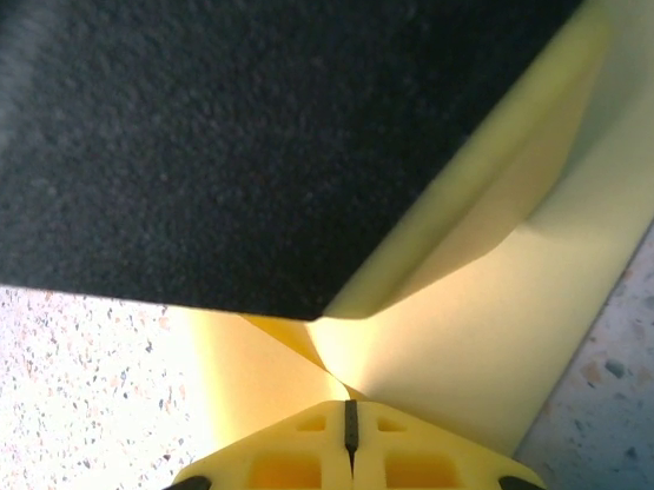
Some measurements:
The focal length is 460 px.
Operator: The point at (170, 404) or the point at (369, 335): which one is nearer the camera?
Robot: point at (369, 335)
Operator: How much extra distance from the camera does the point at (514, 455) have compared with the point at (349, 138)? Report lengths in millimeters. Number only.
Robot: 41
Operator: Distance, the point at (487, 389) to the point at (349, 138)? Report lengths in millimeters. Number only.
Robot: 61
Operator: Please report the distance between the lens and the point at (487, 389). Report lengths in millimeters. Number only.
Robot: 80
Operator: How far from the camera would you say the point at (603, 110) is? Report lengths in millimeters. Number only.
Robot: 70
Operator: how far away is the point at (420, 375) from the point at (369, 335)
Report lengths in millimeters. Number only.
Robot: 13
